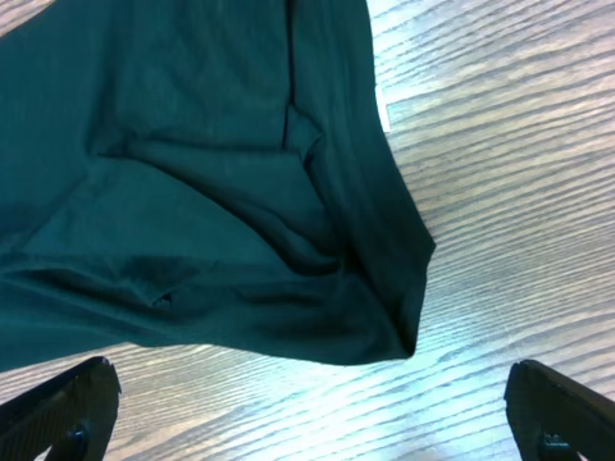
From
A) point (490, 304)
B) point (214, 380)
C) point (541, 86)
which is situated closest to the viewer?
point (541, 86)

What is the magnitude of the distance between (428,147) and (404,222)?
0.149 ft

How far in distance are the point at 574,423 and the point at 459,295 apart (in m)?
0.19

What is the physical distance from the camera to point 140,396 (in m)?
0.30

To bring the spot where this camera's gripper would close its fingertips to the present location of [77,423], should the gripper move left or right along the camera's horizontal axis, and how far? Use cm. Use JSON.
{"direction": "left", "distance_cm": 4.5}

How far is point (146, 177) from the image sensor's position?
0.848 ft

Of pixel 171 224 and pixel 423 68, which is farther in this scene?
pixel 171 224

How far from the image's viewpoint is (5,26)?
250mm

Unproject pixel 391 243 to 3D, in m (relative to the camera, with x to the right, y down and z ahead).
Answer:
(0.051, 0.008, 0.252)

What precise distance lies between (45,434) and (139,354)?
0.791ft

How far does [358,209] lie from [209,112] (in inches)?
4.15

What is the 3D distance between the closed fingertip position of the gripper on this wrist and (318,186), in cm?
16.3

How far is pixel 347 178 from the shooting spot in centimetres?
24.3

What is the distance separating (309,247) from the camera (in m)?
0.25

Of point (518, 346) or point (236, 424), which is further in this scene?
point (236, 424)

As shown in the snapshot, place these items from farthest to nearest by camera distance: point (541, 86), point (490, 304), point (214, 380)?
point (214, 380), point (490, 304), point (541, 86)

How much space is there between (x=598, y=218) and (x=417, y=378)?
14.7cm

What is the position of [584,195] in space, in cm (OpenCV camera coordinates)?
(15.9, -2.0, 23.5)

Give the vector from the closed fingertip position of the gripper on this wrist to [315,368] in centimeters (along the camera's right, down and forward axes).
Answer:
(0.5, 5.9, 18.6)

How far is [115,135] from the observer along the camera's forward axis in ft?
0.84

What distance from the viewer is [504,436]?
276 mm

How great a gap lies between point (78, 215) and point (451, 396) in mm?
270

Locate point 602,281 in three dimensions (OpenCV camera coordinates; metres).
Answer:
(0.177, 0.030, 0.245)

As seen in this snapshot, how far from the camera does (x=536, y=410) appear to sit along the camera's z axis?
83 mm

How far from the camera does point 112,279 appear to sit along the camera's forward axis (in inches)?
10.74

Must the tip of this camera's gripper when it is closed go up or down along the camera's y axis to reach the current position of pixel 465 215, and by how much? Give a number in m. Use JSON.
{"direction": "up", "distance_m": 0.043}
